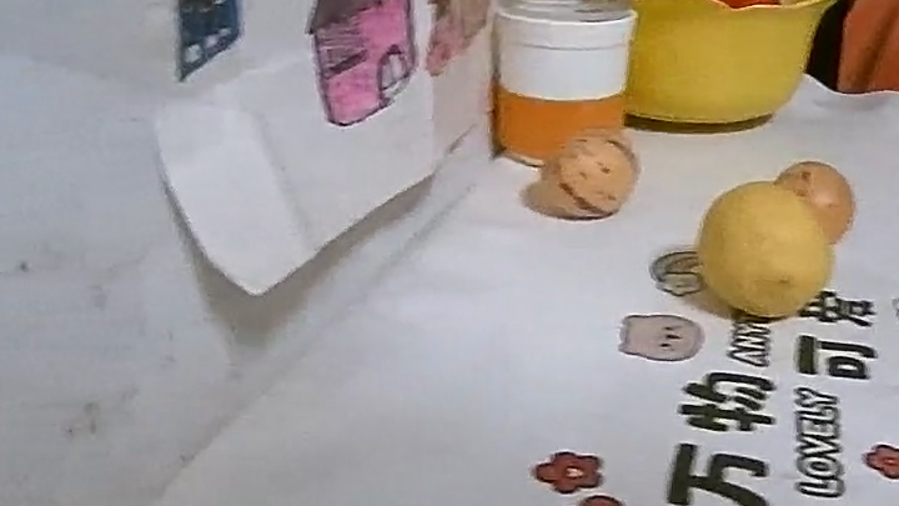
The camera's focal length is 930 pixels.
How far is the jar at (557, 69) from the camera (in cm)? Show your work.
Actual size ≈ 7.8 cm
Edges: (496, 68), (627, 72)
Size in the image = √((627 − 496)² + (72 − 68)²) = 131 px
Depth = focal length × actual size / size in the image = 930 × 7.8 / 131 = 55.4 cm
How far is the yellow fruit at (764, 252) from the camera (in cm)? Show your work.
Actual size ≈ 5.6 cm
Edges: (714, 202), (811, 299)
Size in the image = √((811 − 714)² + (299 − 202)²) = 137 px
Depth = focal length × actual size / size in the image = 930 × 5.6 / 137 = 38.0 cm
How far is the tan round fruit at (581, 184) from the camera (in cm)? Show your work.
Actual size ≈ 5.6 cm
Edges: (549, 214), (629, 142)
Size in the image = √((629 − 549)² + (214 − 142)²) = 108 px
Depth = focal length × actual size / size in the image = 930 × 5.6 / 108 = 48.2 cm
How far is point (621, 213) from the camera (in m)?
0.490
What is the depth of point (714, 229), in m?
0.374
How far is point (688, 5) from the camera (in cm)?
54.1
